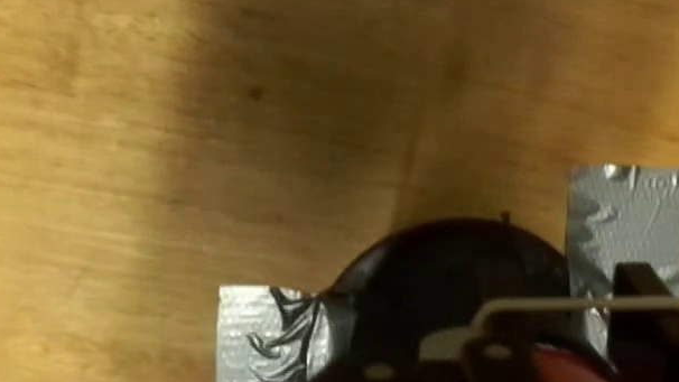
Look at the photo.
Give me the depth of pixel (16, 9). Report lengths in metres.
approximately 0.254 metres

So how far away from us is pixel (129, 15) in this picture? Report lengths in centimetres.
approximately 25.5 centimetres

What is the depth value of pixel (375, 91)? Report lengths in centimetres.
approximately 26.4 centimetres

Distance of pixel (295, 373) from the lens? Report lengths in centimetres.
approximately 28.5 centimetres

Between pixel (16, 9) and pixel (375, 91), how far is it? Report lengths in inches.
approximately 4.3 inches

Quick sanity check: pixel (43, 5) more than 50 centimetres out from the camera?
no

